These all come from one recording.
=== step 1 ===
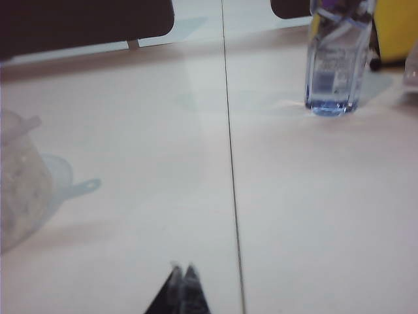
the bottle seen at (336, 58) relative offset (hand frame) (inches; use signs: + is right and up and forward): 5.4, 0.1, 10.7
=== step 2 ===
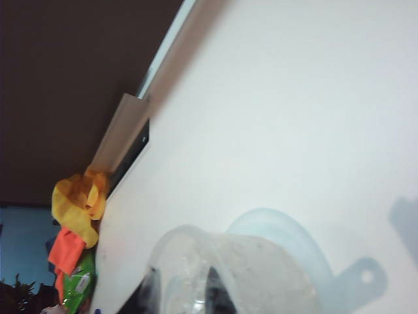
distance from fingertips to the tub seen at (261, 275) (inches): 4.6
